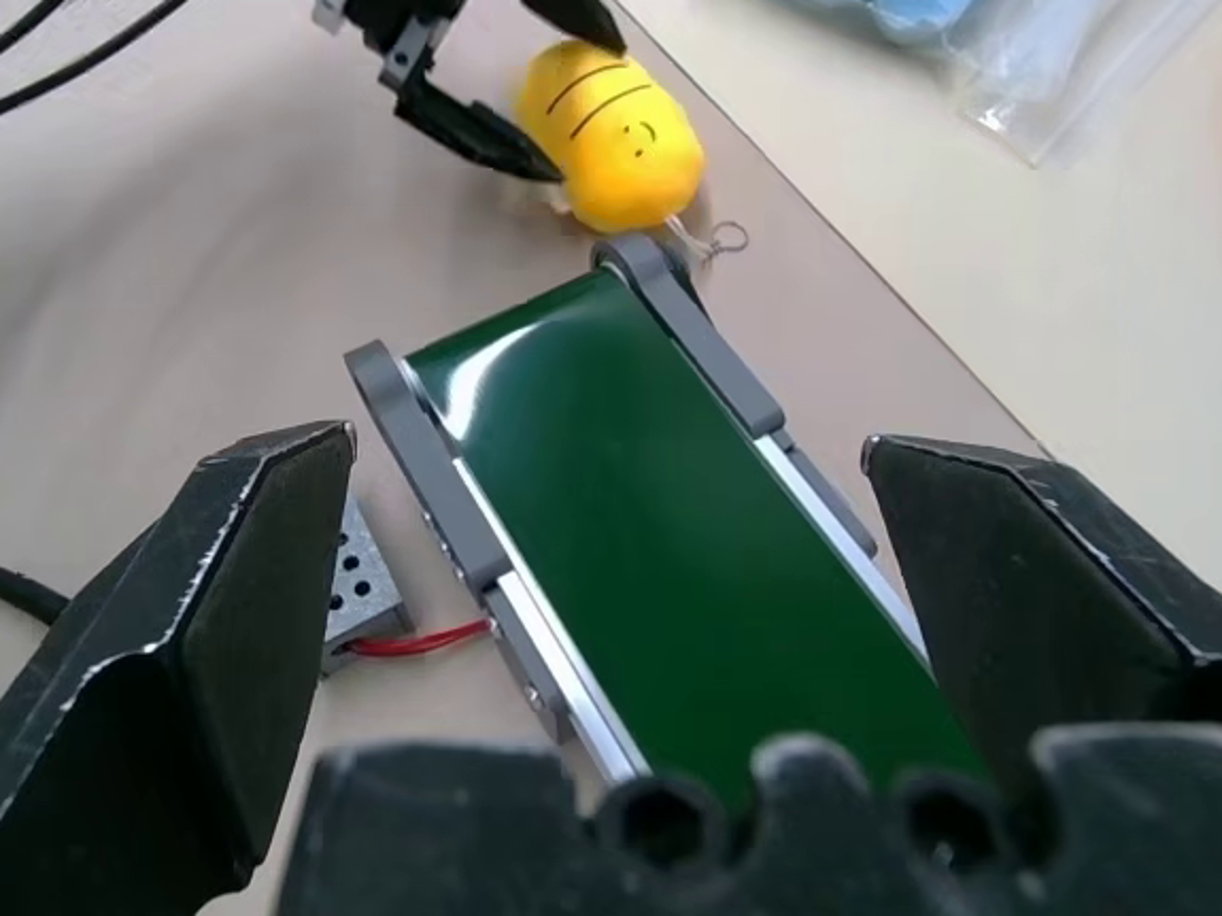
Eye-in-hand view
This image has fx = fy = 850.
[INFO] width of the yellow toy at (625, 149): 2.2 inches
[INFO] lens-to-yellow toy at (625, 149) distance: 13.5 inches
